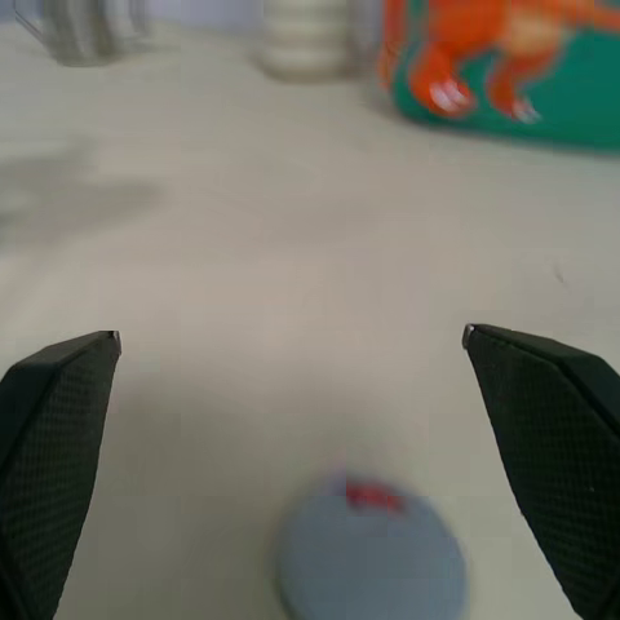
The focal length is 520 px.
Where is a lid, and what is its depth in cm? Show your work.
Location: (373, 566)
Endpoints: (273, 545), (459, 545)
Apparent span = 459 - 273 = 186 px
Real span: about 5.1 cm
Depth = focal length * real span / apparent span = 520 * 5.1 / 186 = 14.3 cm
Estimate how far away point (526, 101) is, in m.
0.38
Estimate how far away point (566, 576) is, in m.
0.07
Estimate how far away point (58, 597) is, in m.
0.07
